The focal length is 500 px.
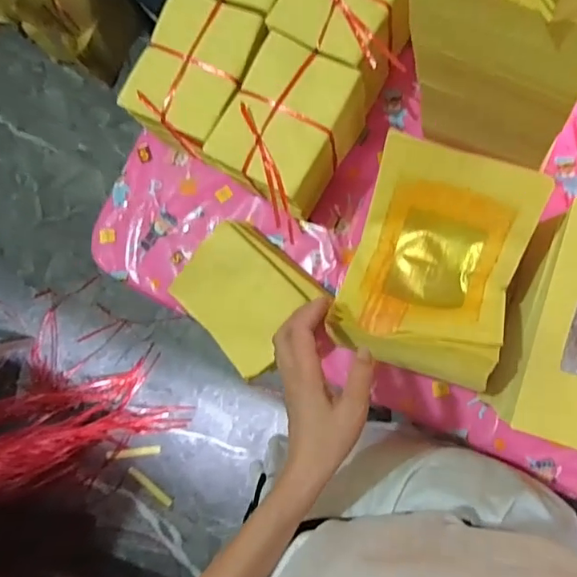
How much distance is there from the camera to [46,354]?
5.082 feet

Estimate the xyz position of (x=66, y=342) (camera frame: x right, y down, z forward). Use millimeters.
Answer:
(-620, 157, 1544)

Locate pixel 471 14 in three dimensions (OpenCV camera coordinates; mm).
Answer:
(149, -220, 389)

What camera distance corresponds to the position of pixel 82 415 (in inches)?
51.31

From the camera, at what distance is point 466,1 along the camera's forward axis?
37.4 centimetres

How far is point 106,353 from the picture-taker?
61.11 inches

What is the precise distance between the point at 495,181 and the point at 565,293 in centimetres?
12.5

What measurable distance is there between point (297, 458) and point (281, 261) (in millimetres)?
280

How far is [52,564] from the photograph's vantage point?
4.842ft

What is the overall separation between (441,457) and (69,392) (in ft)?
4.132

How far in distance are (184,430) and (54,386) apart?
0.376 metres

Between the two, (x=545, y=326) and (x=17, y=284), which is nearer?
(x=545, y=326)

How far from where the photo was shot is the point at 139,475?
4.773 feet

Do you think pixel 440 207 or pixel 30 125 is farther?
pixel 30 125

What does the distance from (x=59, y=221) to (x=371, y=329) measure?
52.29 inches

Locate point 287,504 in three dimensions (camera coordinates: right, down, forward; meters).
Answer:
(0.002, 0.162, 0.377)

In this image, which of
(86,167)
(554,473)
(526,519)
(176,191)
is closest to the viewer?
(526,519)

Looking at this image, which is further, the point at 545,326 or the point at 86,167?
the point at 86,167

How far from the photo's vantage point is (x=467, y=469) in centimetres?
46.9

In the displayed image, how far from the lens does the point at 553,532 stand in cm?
41.4

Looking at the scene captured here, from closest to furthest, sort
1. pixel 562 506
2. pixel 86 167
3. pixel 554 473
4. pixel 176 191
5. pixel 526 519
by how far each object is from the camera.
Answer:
1. pixel 526 519
2. pixel 562 506
3. pixel 554 473
4. pixel 176 191
5. pixel 86 167

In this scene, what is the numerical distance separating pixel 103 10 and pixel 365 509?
4.734 feet

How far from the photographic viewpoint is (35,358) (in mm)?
1554
